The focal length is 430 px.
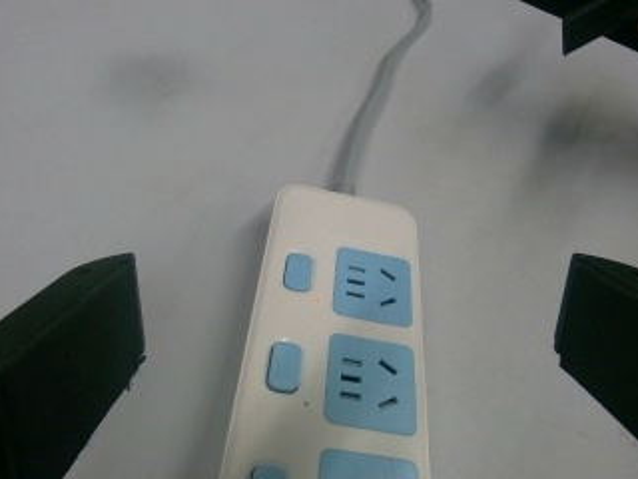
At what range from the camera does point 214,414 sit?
0.174 m

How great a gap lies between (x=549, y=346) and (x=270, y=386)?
0.154 m

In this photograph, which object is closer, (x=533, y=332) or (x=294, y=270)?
(x=294, y=270)

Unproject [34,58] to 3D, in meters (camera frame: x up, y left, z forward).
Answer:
(0.116, 0.183, 0.273)

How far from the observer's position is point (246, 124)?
27.6 centimetres

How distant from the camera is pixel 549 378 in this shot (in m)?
0.215

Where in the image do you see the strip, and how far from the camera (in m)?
(335, 350), 0.168 m

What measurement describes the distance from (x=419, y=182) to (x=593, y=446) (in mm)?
164

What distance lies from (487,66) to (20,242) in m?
0.371

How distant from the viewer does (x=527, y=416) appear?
201mm

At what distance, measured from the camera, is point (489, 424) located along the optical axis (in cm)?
19.5

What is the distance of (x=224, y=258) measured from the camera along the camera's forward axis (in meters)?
0.217

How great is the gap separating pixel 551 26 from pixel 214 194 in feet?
1.369

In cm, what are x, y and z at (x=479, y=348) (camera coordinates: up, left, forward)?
(-5.4, -8.0, 21.7)

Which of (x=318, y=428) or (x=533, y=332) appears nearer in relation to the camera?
(x=318, y=428)

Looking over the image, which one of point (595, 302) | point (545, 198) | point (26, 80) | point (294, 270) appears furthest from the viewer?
point (545, 198)

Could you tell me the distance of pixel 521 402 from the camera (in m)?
0.204

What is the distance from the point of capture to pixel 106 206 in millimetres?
221
